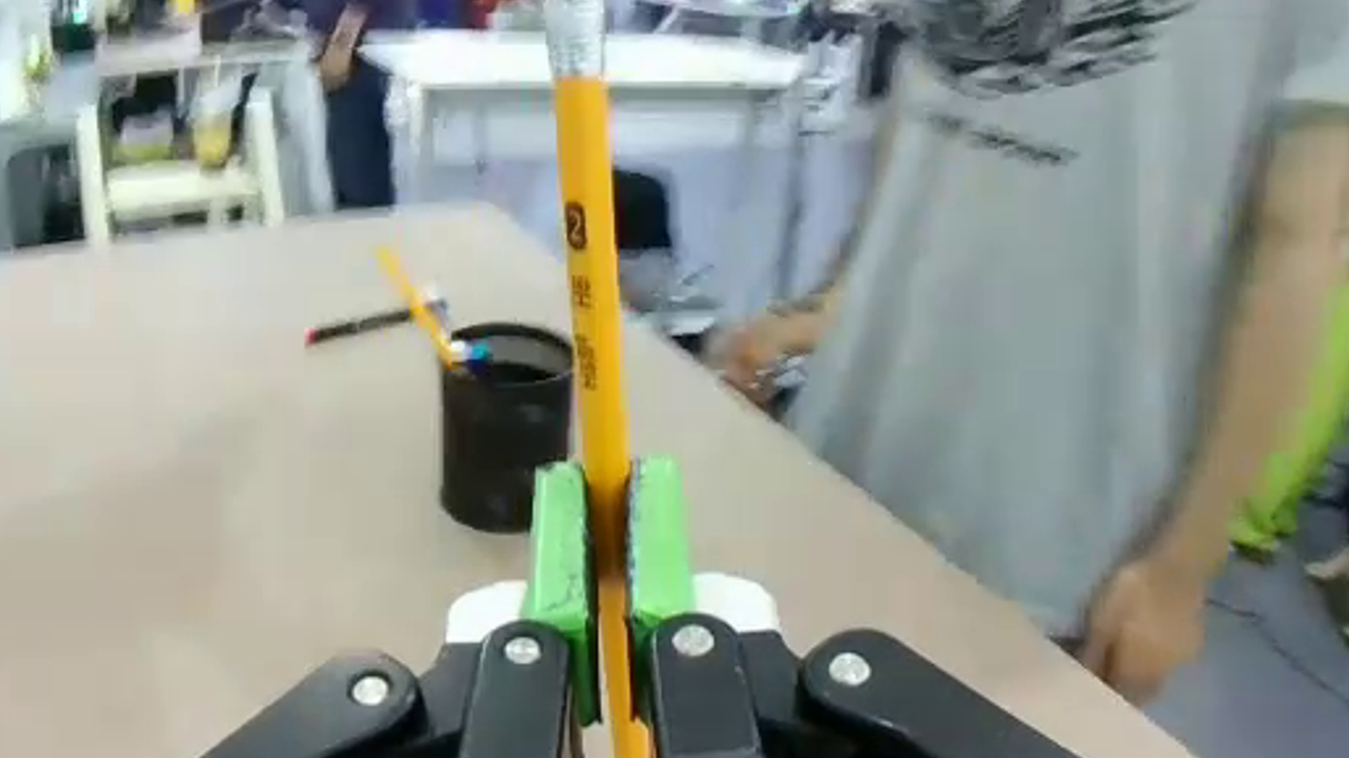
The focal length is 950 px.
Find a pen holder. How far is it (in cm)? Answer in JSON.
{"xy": [502, 402], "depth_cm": 50.3}
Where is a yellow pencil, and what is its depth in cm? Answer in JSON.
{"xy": [589, 247], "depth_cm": 12.6}
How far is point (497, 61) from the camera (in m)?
2.205
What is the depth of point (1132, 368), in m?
0.518
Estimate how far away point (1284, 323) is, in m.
0.433
